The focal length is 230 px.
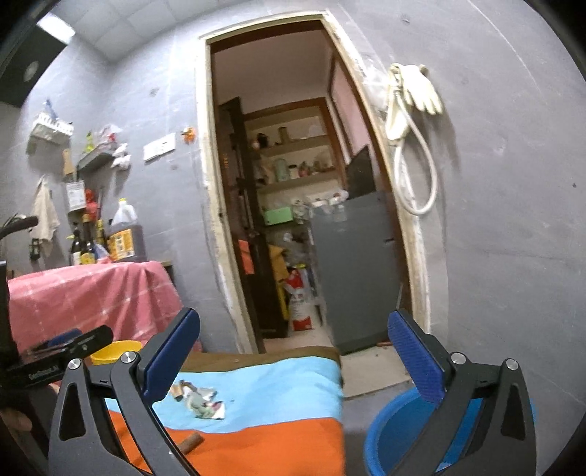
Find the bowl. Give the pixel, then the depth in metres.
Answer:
[115,352], 0.379 metres

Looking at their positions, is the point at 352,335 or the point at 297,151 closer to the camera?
the point at 352,335

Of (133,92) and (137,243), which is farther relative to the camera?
(133,92)

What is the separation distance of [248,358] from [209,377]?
0.285 ft

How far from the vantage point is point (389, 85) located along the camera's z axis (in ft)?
1.997

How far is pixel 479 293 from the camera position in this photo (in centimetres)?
52.4

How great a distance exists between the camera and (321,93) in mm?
1939

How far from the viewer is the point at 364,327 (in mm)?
1168

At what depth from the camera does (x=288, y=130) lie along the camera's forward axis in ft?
6.890

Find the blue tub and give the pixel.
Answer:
(388, 439)

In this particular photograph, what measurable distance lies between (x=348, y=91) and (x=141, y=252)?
1664 millimetres

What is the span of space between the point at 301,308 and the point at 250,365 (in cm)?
138.0

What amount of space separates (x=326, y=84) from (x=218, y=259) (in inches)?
79.19

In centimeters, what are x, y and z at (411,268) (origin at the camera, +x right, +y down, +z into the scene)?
(47.7, 9.8, 79.4)

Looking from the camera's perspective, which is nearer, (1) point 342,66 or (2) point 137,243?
(2) point 137,243

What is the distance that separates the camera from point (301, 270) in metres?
1.740

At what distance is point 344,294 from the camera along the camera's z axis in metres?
1.168

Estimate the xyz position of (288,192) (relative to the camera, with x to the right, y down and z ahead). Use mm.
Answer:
(-25, -489, 2103)

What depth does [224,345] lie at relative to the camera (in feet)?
2.674
